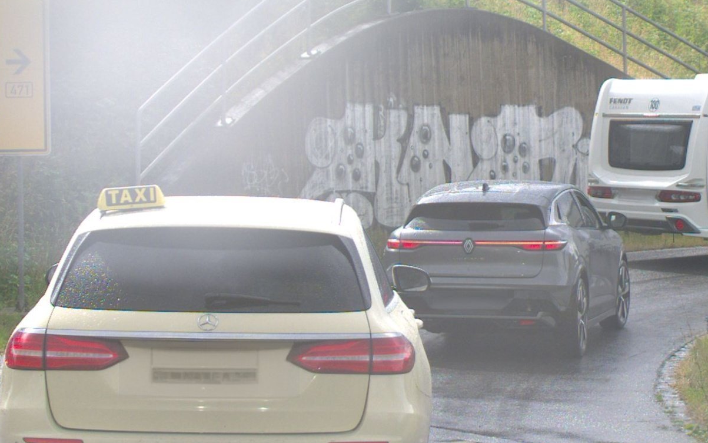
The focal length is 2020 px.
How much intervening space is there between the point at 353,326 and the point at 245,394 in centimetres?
49

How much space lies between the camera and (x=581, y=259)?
17.0 metres

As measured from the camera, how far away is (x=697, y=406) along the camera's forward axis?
46.5ft

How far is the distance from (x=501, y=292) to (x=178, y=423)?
369 inches

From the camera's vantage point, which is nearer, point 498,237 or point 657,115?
point 498,237

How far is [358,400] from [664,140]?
20257 millimetres

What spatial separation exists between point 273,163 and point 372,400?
1954 cm

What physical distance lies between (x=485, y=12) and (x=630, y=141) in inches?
163

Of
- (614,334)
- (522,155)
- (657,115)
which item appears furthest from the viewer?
(522,155)

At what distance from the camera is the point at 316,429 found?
25.7 feet

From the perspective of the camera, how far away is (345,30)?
98.0ft

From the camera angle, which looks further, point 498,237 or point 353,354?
point 498,237

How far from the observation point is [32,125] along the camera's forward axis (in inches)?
876

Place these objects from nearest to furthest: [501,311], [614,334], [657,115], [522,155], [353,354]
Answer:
[353,354]
[501,311]
[614,334]
[657,115]
[522,155]

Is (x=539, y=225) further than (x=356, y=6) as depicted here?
No

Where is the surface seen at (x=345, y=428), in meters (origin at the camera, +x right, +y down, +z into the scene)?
(-0.03, 0.80, 7.82)

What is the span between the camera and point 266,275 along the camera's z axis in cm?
785

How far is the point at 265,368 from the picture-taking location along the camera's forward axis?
7.81m

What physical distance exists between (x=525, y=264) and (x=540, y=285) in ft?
0.70

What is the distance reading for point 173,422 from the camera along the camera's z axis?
306 inches

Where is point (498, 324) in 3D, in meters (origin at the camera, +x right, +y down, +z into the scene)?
(1.21, 0.86, 16.92)

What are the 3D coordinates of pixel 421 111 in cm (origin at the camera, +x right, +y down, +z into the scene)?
(99, -163, 2997)

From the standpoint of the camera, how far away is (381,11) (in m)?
30.2
